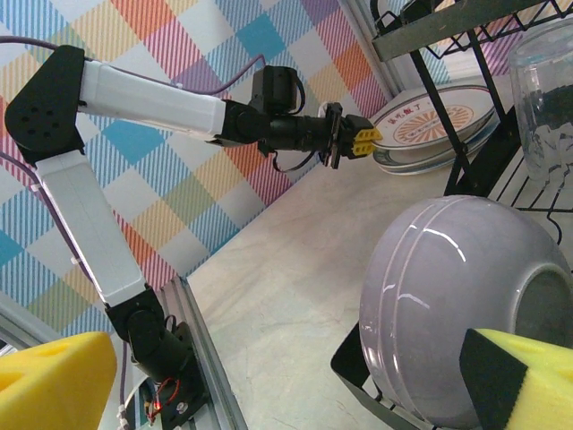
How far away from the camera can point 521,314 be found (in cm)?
18.5

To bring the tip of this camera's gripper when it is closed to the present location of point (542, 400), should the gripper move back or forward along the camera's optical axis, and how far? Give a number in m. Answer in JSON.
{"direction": "back", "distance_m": 0.027}

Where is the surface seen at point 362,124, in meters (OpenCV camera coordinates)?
(0.130, -0.149, 0.573)

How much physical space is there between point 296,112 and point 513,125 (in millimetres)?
309

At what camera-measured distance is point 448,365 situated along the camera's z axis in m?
0.183

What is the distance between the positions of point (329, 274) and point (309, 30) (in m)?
0.609

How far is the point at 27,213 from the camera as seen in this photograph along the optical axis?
26.56 inches

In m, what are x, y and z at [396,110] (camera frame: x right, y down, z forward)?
(0.217, -0.201, 0.667)

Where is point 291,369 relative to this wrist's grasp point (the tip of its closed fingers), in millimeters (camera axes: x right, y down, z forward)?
(9, 142, 312)

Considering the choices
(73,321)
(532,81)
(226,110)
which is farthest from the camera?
(73,321)

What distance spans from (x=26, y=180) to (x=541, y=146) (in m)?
0.806

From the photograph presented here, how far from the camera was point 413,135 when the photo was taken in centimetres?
58.0

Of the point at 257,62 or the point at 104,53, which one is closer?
the point at 104,53

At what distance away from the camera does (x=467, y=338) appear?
9.1cm

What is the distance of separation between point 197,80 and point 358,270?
0.535 meters

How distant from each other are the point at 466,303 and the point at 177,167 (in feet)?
2.247

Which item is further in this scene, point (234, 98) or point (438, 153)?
point (234, 98)

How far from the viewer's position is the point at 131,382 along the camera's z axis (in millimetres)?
577

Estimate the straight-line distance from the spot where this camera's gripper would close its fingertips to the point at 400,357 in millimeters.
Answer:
124

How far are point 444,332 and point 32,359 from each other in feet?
0.580

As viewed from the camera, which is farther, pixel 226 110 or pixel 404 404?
pixel 226 110

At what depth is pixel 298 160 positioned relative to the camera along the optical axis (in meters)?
0.878

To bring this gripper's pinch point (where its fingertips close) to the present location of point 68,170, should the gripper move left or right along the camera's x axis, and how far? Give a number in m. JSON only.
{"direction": "left", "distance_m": 0.251}

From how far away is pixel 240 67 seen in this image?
775 millimetres

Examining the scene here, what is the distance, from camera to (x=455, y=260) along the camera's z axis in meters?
0.188

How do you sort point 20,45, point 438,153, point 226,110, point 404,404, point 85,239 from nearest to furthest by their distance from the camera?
point 404,404 → point 85,239 → point 226,110 → point 438,153 → point 20,45

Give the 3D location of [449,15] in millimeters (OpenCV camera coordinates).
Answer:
(105, -126, 219)
